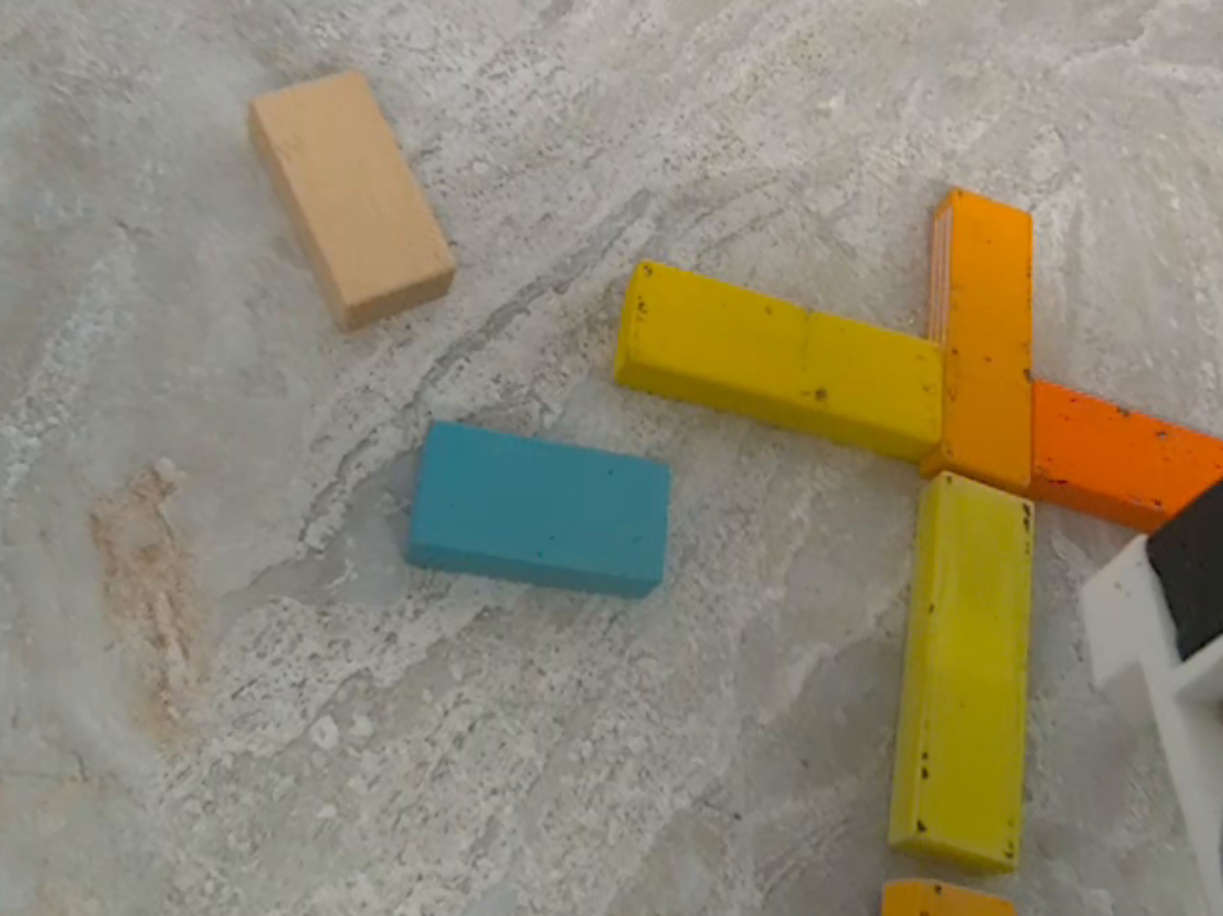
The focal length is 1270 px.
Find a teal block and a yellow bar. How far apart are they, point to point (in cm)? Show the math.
Teal block: pixel (536, 504), depth ≈ 29.3 cm
Yellow bar: pixel (781, 362), depth ≈ 33.3 cm
Offset across the image ≈ 6.5 cm
Depth offset = 33.3 − 29.3 = 4.0 cm
Straight-line distance = √(offset across the image² + depth offset²) = √(6.5² + 4.0²) = 7.6 cm
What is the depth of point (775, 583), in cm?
32.2
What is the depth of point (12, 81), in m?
0.309
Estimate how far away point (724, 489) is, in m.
0.328
